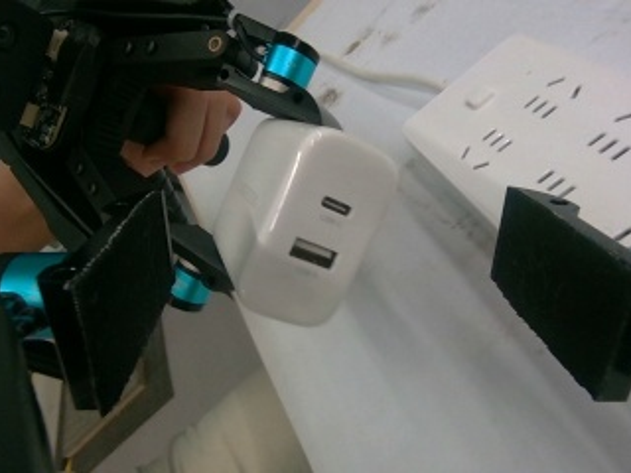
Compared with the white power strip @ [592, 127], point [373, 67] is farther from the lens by 18.7 cm.
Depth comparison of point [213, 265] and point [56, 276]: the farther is point [213, 265].
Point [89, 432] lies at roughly 144.6 cm from the camera.
